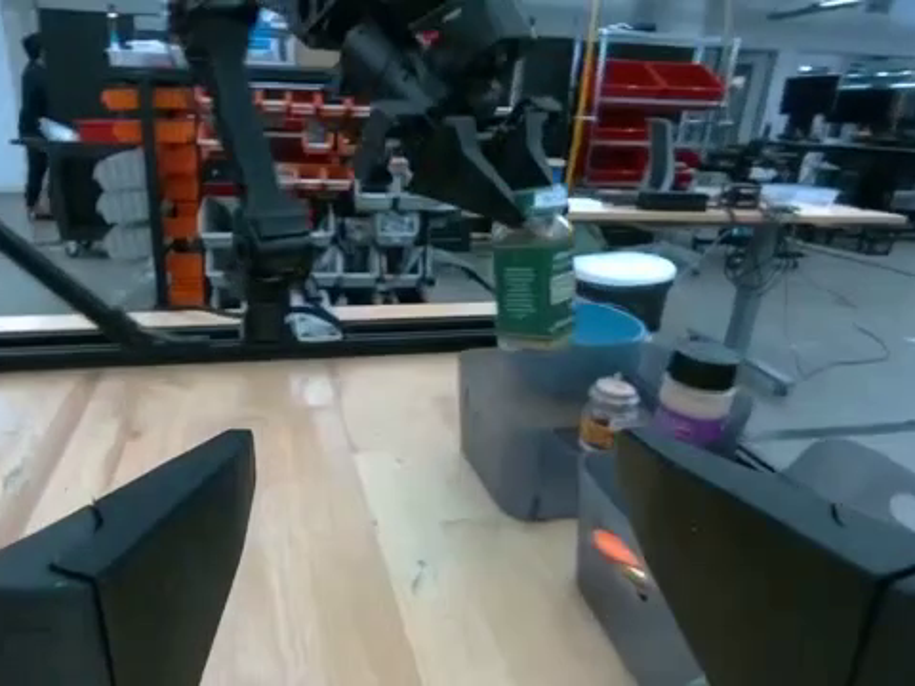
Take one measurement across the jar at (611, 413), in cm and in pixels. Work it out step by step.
Real size ≈ 4.5 cm
Edge pixels: (582, 413), (639, 413)
Size in pixels = 639 - 582 = 57 px
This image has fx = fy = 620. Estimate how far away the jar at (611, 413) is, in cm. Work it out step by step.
Depth = focal length × real size / size in pixels = 620 × 4.5 / 57 = 48.9 cm
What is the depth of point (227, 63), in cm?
65.5
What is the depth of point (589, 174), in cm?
489.2
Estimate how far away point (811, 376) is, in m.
2.815
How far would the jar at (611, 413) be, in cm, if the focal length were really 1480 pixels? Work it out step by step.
Depth = focal length × real size / size in pixels = 1480 × 4.5 / 57 = 116.8 cm
